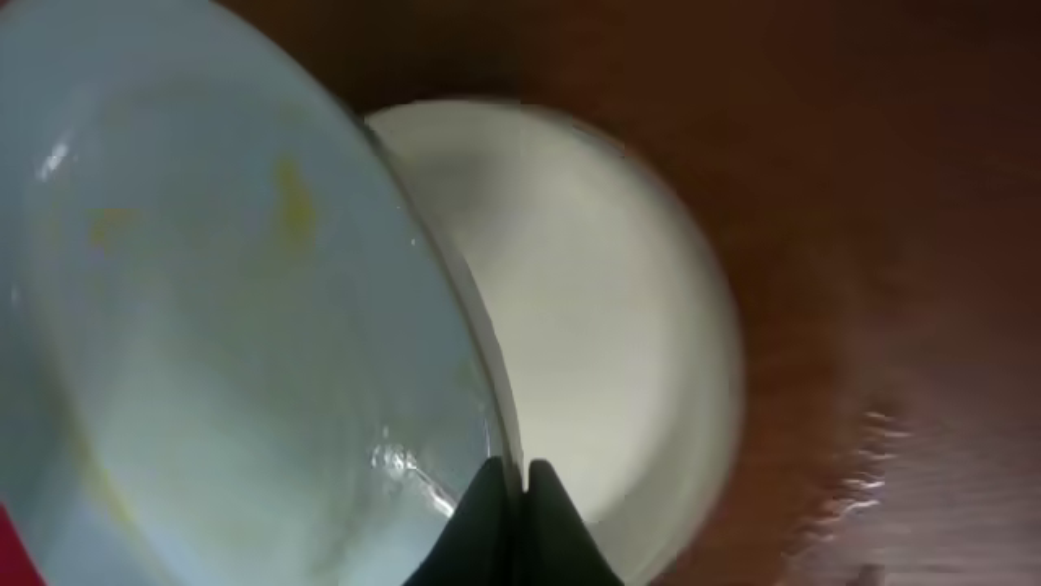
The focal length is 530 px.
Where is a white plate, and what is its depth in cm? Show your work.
Position in the image: (602, 327)
Edges: (500, 103), (697, 526)
Size in the image = sqrt((697 - 500)**2 + (526 - 103)**2) = 467 px
Actual size ~ 16.8 cm
Depth = focal length * actual size / size in the image = 530 * 16.8 / 467 = 19.1 cm
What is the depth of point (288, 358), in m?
0.118
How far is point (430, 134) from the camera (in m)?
0.198
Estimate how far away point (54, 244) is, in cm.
13.5
